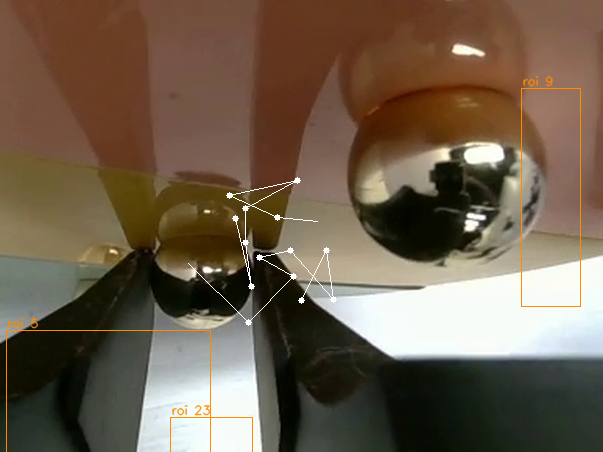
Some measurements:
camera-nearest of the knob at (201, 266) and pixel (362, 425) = pixel (362, 425)
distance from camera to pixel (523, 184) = 3 in
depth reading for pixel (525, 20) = 3 in
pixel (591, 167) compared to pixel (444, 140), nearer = pixel (444, 140)
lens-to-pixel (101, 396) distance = 3 in
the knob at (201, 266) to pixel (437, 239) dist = 3 in
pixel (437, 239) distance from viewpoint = 3 in
